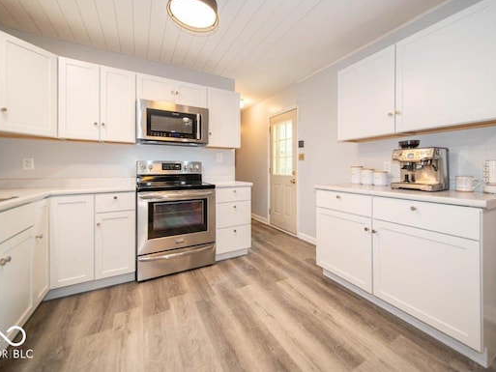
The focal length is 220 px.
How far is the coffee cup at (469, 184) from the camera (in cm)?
162.1
